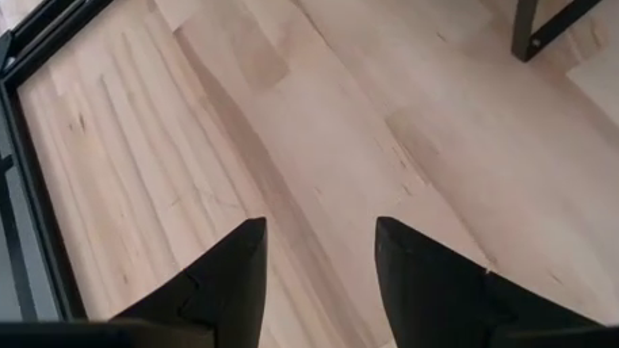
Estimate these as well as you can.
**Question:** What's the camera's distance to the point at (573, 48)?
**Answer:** approx. 14.6 inches

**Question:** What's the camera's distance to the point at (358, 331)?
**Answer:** approx. 15.0 inches

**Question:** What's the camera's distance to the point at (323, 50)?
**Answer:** approx. 17.7 inches

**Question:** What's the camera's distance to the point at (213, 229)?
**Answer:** approx. 17.6 inches

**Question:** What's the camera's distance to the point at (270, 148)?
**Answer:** approx. 17.5 inches

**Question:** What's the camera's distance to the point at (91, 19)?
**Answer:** approx. 22.9 inches

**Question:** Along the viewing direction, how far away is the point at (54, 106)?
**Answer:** approx. 22.5 inches

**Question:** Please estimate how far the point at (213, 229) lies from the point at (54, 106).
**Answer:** approx. 12.3 inches

